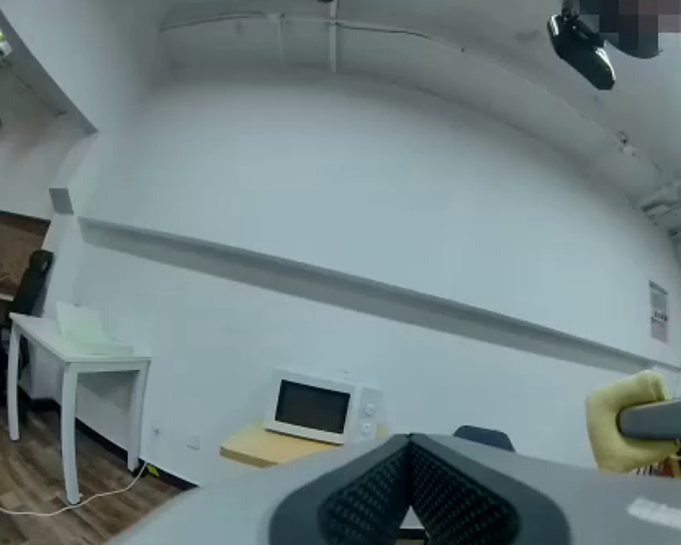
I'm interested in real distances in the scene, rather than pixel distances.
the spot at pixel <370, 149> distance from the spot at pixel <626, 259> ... 228 cm
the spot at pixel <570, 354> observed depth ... 121 cm
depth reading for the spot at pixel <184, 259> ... 158 cm
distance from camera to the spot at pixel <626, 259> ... 124 cm
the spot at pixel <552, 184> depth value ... 147 cm
